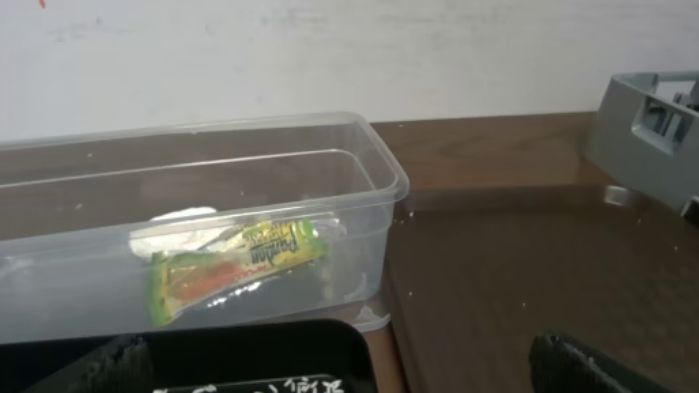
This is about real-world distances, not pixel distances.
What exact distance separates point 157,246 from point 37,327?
0.309 ft

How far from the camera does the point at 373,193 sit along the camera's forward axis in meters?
0.262

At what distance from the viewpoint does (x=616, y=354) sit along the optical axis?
0.974ft

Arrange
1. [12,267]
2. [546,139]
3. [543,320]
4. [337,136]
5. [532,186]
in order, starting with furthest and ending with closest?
1. [546,139]
2. [532,186]
3. [337,136]
4. [543,320]
5. [12,267]

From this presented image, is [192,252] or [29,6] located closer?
[192,252]

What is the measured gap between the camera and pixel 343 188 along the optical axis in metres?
0.382

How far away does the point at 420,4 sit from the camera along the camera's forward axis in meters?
0.563

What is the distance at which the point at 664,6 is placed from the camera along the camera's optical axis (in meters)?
0.632

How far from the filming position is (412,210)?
17.14 inches

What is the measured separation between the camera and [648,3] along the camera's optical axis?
62.5 cm

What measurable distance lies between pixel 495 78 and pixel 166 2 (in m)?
0.443

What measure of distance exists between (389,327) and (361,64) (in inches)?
15.02

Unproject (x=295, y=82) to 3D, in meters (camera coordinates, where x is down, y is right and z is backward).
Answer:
(-0.150, -0.071, -0.579)

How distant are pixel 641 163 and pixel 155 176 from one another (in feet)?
1.581

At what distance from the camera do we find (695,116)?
1.356 ft

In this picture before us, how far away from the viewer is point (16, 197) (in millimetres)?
325

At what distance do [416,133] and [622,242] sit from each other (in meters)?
0.285

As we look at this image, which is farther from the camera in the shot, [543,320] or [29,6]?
[29,6]

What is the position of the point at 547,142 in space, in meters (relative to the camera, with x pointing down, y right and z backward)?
(-0.073, 0.264, -0.597)

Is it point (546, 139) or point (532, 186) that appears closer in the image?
point (532, 186)

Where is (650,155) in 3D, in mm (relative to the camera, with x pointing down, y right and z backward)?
(-42, 312, -463)

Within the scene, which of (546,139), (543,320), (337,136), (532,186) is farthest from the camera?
(546,139)

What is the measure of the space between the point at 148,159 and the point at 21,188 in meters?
0.094
